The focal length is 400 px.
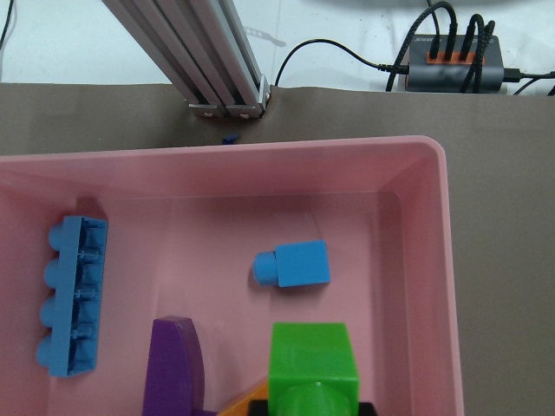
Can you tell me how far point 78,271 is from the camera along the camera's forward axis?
336mm

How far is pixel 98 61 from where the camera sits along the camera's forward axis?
53.0 cm

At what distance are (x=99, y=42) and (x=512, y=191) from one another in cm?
52.2

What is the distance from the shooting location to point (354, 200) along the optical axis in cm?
33.4

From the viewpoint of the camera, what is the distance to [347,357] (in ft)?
0.470

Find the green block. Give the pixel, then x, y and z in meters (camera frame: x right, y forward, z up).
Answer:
(311, 372), at (0.011, 0.136, -0.056)

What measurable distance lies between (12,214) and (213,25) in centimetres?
22.5

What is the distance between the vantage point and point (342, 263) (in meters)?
0.326

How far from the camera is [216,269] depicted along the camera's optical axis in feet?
1.122

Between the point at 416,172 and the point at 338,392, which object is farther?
the point at 416,172

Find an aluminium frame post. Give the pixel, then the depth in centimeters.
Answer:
(218,61), 27.6 centimeters

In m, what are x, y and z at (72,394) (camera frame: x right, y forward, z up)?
(-0.177, 0.344, -0.162)

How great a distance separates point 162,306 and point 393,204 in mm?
213

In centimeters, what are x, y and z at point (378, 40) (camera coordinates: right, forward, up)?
(11.8, 47.4, 19.7)

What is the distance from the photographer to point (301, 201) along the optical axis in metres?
0.341

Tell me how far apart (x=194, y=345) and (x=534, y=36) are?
0.481 metres

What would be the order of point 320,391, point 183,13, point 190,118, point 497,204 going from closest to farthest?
point 320,391 < point 183,13 < point 497,204 < point 190,118

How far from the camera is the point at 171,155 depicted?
26.2 cm

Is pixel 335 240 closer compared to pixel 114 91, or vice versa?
pixel 335 240
